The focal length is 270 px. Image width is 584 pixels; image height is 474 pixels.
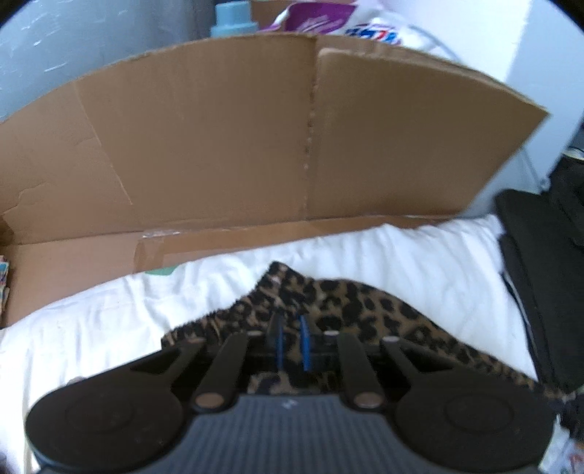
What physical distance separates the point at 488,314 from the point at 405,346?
239 millimetres

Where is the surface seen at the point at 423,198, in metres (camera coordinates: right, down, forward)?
(0.160, -0.067, 0.296)

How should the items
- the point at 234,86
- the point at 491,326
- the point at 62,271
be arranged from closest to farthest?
1. the point at 234,86
2. the point at 491,326
3. the point at 62,271

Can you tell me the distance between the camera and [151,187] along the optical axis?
270mm

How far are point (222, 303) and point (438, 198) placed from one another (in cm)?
27.7

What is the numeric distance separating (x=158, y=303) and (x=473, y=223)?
0.40m

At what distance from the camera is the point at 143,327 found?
0.798ft

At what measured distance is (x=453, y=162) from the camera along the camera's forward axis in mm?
239

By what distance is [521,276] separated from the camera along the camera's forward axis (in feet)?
0.79

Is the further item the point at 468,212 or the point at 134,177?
the point at 468,212

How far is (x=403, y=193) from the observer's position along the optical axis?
0.29 meters

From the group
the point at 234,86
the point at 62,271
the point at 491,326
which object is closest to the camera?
the point at 234,86

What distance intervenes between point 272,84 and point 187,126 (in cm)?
8.5

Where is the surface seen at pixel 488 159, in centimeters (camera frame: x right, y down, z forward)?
(22.1, -10.5, 23.0)

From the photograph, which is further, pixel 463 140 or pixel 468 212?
pixel 468 212

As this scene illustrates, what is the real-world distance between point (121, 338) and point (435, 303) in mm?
331

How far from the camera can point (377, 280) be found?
0.873 feet

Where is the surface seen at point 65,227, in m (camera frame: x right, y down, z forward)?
(-0.346, -0.040, 0.311)

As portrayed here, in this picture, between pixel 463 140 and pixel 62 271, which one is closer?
pixel 463 140

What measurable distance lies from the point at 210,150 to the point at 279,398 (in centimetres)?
23.2

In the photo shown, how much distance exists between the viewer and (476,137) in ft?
0.67

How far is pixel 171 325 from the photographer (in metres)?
0.24

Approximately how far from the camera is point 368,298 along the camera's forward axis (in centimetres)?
24.3
